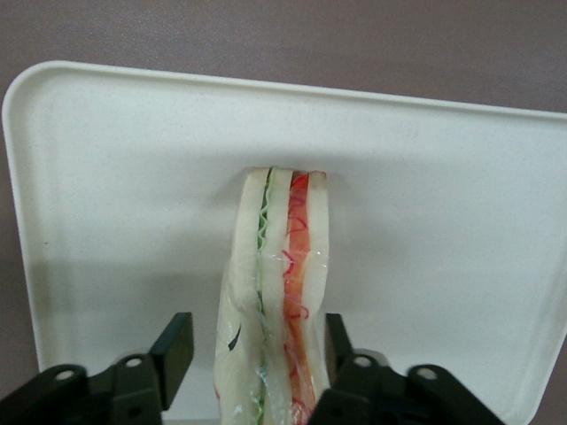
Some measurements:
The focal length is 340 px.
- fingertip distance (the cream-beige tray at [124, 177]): 12.0 cm
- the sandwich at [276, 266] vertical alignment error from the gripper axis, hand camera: 2.7 cm up
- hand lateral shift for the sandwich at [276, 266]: 0.8 cm right
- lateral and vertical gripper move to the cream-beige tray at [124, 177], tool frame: 8.3 cm left, then 6.8 cm up
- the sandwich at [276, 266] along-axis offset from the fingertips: 1.0 cm
